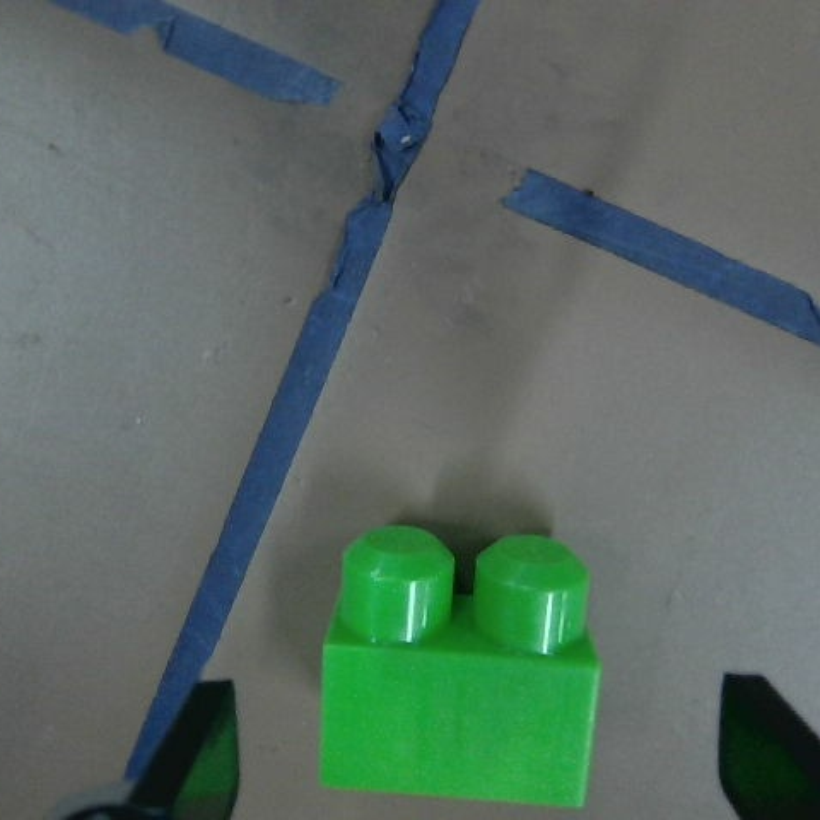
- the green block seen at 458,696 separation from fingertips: 21 millimetres.
